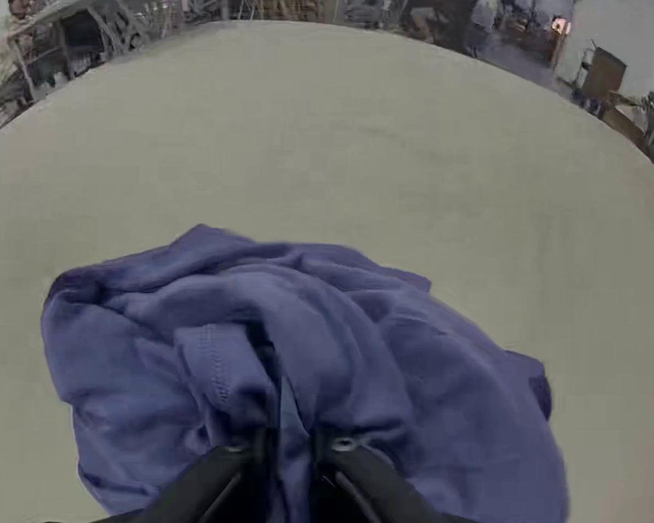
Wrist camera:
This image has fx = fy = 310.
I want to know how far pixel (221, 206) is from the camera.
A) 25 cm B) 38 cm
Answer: A)
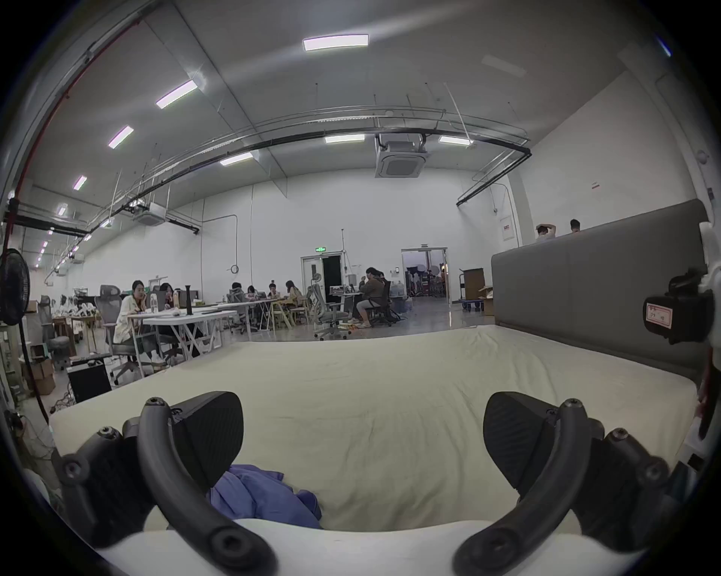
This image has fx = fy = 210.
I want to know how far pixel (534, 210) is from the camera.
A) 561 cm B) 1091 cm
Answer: A)
